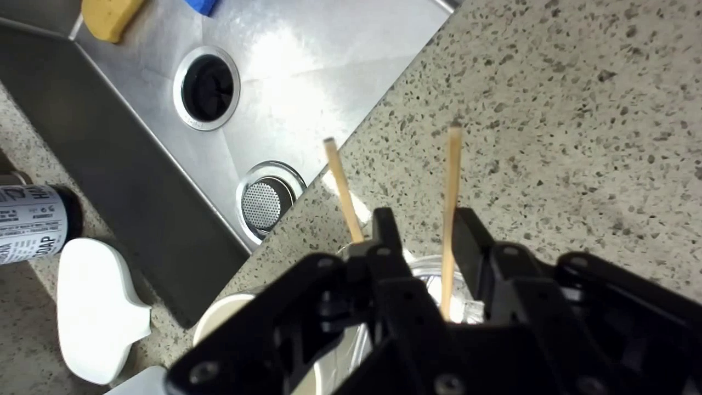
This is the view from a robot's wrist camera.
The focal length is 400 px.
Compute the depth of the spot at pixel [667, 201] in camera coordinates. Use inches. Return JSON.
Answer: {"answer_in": 8.9}
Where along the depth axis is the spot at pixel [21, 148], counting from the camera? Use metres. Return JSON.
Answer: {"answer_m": 0.455}
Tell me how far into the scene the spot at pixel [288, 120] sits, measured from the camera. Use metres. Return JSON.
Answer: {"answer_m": 0.499}
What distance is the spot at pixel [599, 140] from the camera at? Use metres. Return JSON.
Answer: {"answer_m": 0.238}
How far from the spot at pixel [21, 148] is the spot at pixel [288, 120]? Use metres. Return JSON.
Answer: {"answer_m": 0.300}
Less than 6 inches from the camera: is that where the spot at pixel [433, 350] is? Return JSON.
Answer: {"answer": true}
